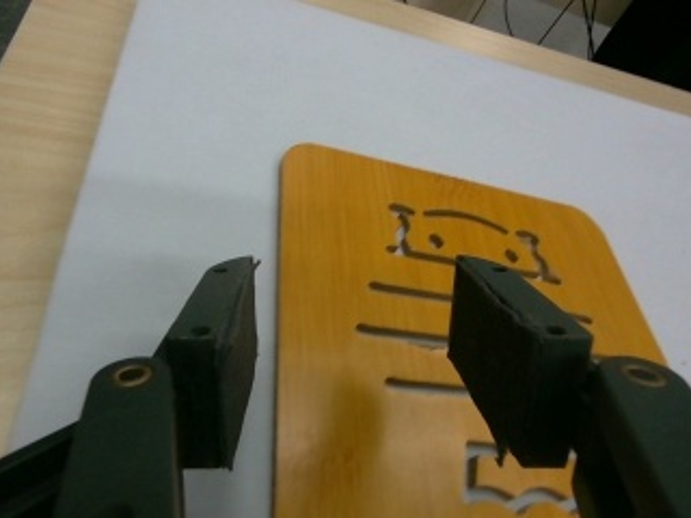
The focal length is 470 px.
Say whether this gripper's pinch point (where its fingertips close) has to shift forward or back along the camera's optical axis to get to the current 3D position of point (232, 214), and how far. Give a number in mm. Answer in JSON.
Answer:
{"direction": "forward", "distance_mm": 29}

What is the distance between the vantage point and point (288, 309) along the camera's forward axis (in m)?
0.13

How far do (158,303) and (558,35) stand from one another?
2.38 meters

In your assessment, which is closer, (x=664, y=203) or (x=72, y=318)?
(x=72, y=318)

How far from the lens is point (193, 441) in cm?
7.0

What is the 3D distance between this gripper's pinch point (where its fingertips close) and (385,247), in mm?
44

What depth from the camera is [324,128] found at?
0.18 meters

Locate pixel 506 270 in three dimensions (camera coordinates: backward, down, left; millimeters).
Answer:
(-95, 2, -32)

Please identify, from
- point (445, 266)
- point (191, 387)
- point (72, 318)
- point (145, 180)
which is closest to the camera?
point (191, 387)

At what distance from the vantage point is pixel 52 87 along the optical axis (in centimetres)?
17.2

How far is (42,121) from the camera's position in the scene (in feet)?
0.53

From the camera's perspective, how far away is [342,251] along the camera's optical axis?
0.15m

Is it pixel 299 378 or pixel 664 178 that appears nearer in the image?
pixel 299 378

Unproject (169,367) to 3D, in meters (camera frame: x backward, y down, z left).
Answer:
(-0.066, 0.016, 0.025)

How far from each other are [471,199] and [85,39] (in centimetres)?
17.7

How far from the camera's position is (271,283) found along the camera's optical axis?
13.4cm

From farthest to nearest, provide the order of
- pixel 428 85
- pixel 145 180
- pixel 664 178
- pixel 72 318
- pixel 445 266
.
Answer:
1. pixel 664 178
2. pixel 428 85
3. pixel 445 266
4. pixel 145 180
5. pixel 72 318

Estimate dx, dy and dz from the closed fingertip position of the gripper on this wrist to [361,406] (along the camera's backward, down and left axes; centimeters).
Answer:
(-0.5, 3.0, -0.2)

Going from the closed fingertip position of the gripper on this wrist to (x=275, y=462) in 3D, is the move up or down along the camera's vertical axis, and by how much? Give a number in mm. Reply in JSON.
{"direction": "down", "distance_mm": 38}

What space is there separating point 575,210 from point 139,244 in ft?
0.58

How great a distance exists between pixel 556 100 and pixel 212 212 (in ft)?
0.73

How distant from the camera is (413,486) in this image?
0.11 m

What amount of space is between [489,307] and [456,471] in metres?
0.06

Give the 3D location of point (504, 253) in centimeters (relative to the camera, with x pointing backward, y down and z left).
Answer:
(-17.5, -0.2, -5.8)

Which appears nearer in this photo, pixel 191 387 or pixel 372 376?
pixel 191 387

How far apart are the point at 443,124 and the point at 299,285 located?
123mm

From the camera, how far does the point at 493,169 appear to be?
21.1cm
